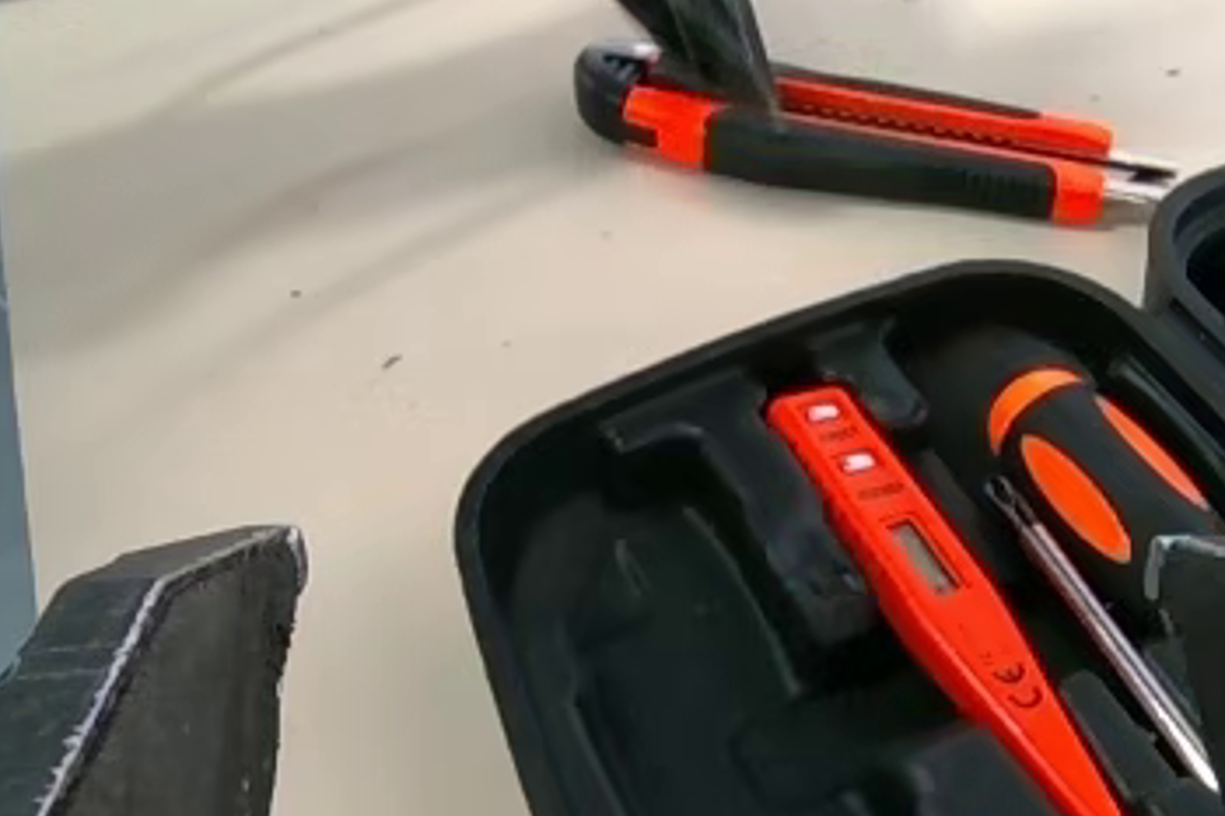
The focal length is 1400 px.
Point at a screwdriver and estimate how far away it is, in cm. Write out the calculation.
Position in the image: (939, 600)
Edge pixels: (957, 706), (1033, 656)
Apparent size = sqrt((1033 - 957)^2 + (706 - 656)^2) = 91 px
Real size: about 1.5 cm
Distance = focal length * real size / apparent size = 1400 * 1.5 / 91 = 23.1 cm
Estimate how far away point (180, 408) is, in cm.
30.8
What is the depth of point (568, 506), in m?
0.26
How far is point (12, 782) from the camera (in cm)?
6.2
